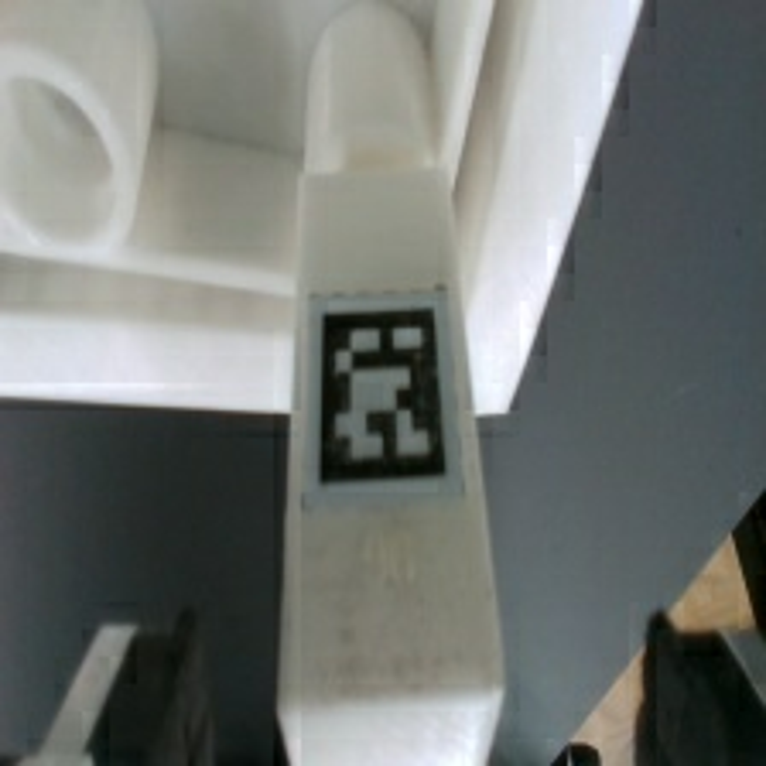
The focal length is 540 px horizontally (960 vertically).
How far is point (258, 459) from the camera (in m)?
0.218
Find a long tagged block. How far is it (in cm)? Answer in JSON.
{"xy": [391, 654], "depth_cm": 7.4}
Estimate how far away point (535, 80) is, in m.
0.108
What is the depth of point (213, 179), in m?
0.139
